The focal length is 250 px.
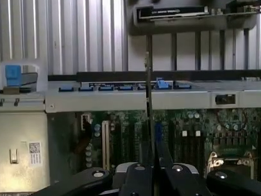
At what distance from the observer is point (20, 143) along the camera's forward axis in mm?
249

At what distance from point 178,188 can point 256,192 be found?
2.8 centimetres

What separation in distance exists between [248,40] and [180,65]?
12.0cm

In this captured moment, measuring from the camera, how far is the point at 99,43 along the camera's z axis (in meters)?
0.399

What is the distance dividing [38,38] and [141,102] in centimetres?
24.1

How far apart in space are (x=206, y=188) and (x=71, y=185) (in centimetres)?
5.0

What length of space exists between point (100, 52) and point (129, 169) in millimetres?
309

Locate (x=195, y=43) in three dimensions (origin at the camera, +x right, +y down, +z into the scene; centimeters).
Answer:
(10.7, -8.9, 40.5)

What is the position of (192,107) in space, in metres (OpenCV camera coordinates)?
(0.059, 0.009, 0.243)

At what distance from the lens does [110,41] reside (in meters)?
0.399

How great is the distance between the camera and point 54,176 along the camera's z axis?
27.4 cm

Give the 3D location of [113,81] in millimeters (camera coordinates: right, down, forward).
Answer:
(-27, -26, 394)

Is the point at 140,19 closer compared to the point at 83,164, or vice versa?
the point at 140,19

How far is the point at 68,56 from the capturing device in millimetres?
400

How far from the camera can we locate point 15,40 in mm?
395

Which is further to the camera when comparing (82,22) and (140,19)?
(82,22)

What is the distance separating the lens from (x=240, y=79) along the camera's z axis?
15.36 inches

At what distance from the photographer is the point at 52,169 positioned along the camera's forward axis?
26.3 centimetres

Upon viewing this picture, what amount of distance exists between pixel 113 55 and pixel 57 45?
3.54 inches

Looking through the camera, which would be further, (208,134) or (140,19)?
(208,134)

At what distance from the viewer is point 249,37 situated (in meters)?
0.405
